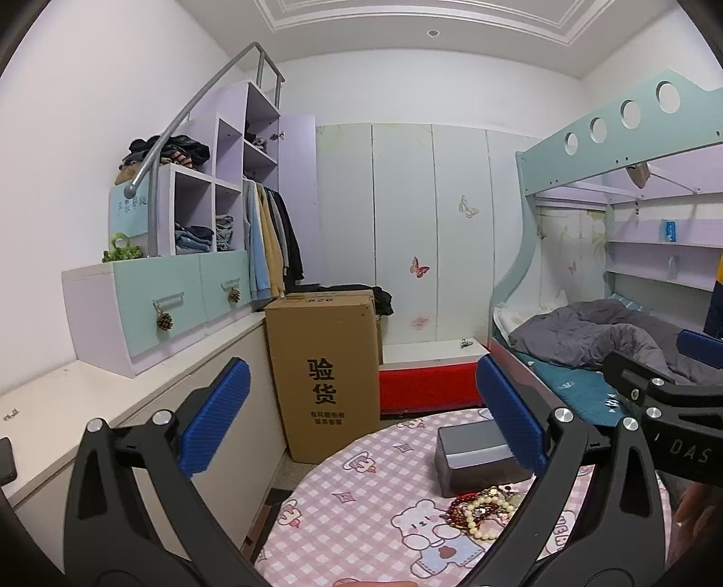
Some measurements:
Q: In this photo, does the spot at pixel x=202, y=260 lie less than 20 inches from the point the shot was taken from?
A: No.
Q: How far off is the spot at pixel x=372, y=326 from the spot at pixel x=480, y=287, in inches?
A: 38.8 inches
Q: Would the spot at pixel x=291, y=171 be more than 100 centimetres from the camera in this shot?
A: Yes.
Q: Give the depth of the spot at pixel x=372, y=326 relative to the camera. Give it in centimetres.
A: I'd say 106.5 centimetres.
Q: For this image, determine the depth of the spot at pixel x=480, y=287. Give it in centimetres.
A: The spot at pixel x=480, y=287 sits about 171.7 centimetres away.
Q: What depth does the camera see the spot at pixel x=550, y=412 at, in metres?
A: Depth: 0.064 metres.
